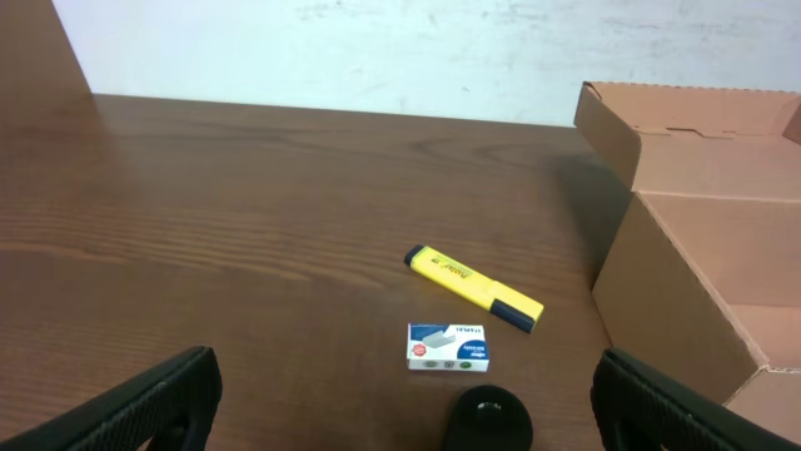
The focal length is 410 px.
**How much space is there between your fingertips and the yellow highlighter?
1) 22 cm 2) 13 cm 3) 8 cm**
1

